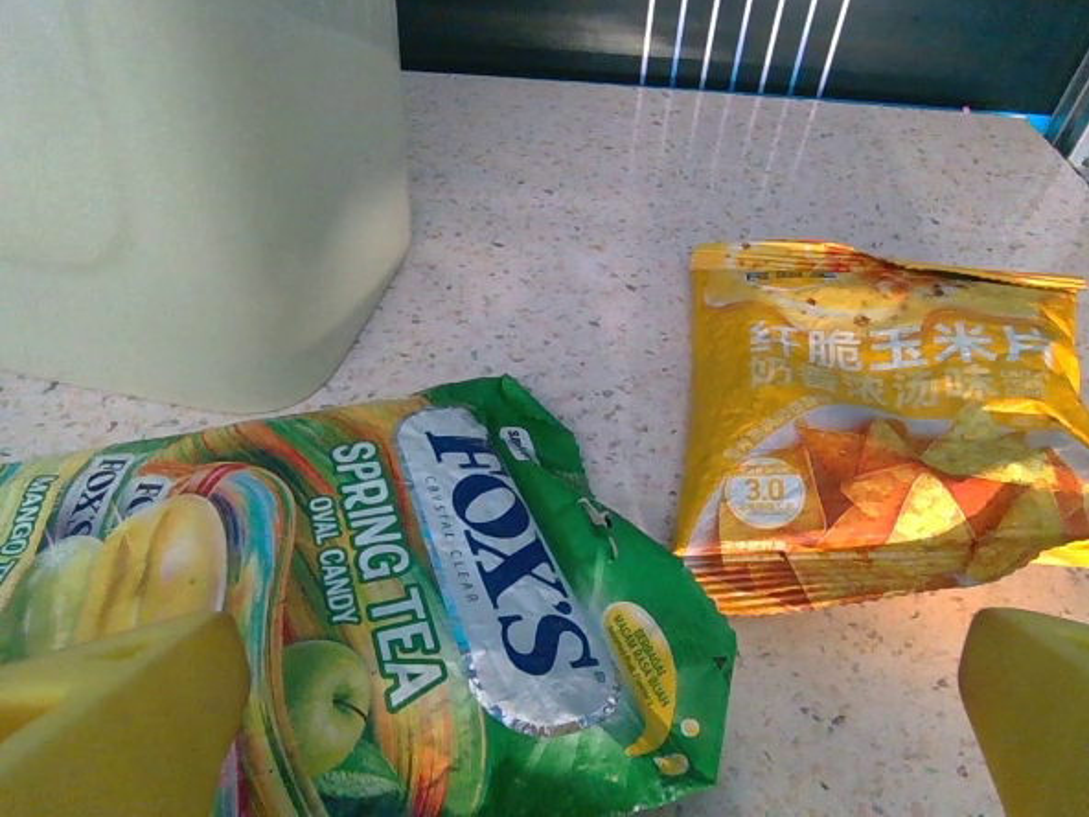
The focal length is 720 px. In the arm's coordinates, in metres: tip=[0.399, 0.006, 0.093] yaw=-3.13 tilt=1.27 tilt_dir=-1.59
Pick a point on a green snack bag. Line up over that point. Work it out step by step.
Green snack bag: pixel (471, 643)
Spot straight below the gripper: (574, 792)
Gap right in the picture: about -0.021 m
Gap up in the picture: about 0.025 m
Picture right, in the arm's axes = (cos(yaw), sin(yaw)) = (cos(-3.13), sin(-3.13)) = (-1.000, -0.012)
Picture up, in the arm's axes = (-sin(yaw), cos(yaw)) = (0.012, -1.000)
Move = gap right * picture right + gap up * picture up = -0.021 * (-1.000, -0.012) + 0.025 * (0.012, -1.000) = (0.021, -0.025) m
Target = tip + move = (0.399, 0.006) + (0.021, -0.025) = (0.420, -0.019) m
Distance to move = sqrt(0.021^2 + (-0.025)^2) = 0.033 m
Lined up before moving (within 0.02 m)? 0.033 >= 0.02, so no
